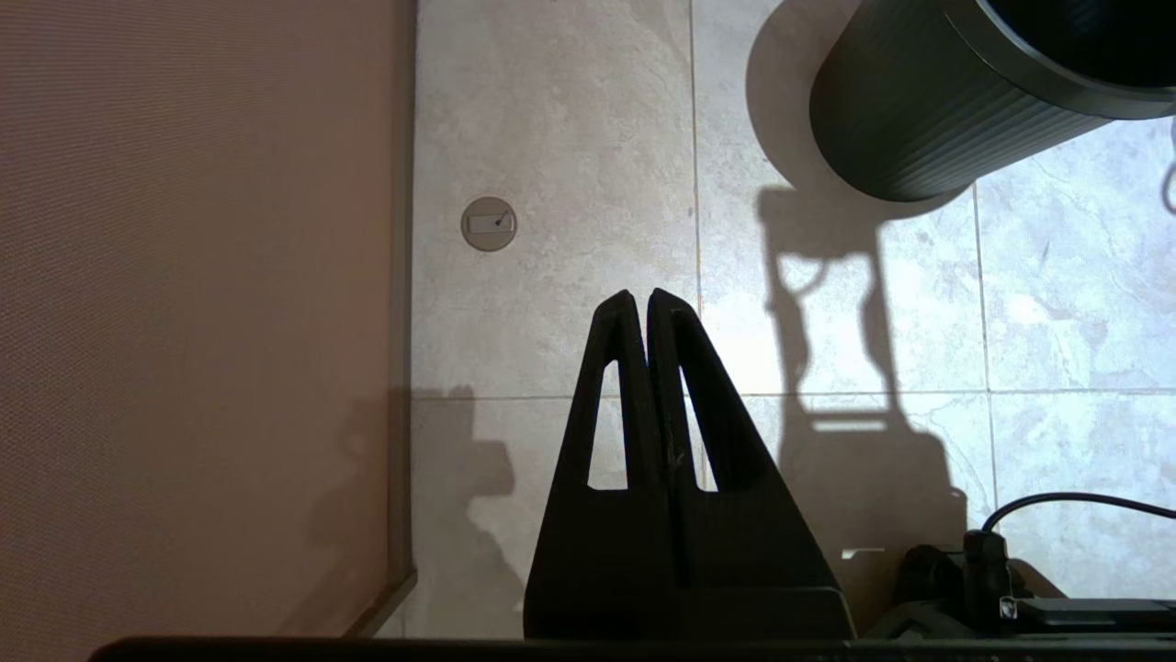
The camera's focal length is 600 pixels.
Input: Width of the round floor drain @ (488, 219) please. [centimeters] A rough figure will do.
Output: 6
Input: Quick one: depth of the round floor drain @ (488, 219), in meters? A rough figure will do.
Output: 0.64
